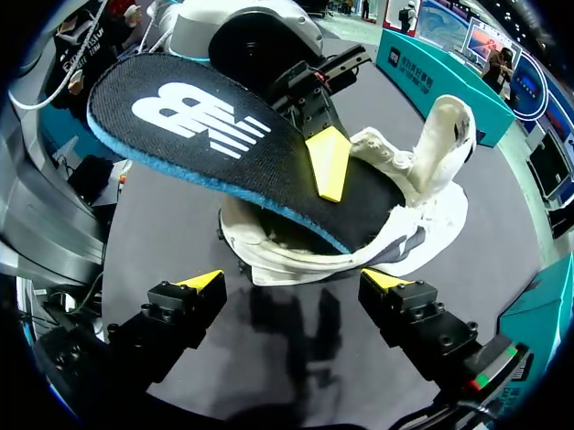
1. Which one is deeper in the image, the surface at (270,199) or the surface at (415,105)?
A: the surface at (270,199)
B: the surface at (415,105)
B
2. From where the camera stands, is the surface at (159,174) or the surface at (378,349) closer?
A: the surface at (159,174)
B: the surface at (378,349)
B
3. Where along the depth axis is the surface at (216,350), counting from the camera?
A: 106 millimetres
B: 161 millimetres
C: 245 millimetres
B
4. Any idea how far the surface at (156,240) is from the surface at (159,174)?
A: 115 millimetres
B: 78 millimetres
A
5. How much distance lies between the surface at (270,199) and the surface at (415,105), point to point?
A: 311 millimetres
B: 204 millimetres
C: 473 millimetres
C
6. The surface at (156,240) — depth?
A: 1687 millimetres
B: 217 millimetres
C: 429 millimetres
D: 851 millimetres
B
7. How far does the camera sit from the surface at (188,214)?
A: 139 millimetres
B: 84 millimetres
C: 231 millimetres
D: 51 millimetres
C
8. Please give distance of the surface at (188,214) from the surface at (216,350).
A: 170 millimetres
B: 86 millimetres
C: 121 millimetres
A
